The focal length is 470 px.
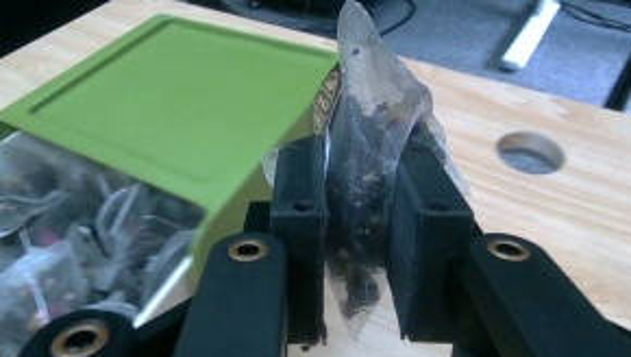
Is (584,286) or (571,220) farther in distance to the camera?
(571,220)

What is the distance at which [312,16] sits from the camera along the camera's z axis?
1.656 metres

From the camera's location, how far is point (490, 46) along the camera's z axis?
63.78 inches

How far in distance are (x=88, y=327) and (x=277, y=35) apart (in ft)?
1.640

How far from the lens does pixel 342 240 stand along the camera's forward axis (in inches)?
3.71

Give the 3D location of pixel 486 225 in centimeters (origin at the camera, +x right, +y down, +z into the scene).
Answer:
(11.6, 3.2, 32.5)

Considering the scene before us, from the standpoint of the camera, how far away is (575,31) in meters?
1.637

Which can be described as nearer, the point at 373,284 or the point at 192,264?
the point at 373,284

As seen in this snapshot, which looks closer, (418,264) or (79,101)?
(418,264)

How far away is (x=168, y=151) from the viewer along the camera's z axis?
0.668 ft

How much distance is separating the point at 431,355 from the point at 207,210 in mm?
161

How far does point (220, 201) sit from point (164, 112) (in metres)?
0.074

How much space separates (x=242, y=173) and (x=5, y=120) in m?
0.128

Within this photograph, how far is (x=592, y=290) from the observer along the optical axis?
0.287 metres

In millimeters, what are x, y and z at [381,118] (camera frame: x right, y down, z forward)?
(13, -12, 93)

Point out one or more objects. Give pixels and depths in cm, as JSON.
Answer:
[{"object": "green lid", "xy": [170, 109], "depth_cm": 22.6}, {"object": "packed sachets", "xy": [16, 255], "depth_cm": 21.2}]

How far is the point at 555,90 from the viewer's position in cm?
141.2

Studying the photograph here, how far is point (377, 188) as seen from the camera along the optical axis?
0.306 ft
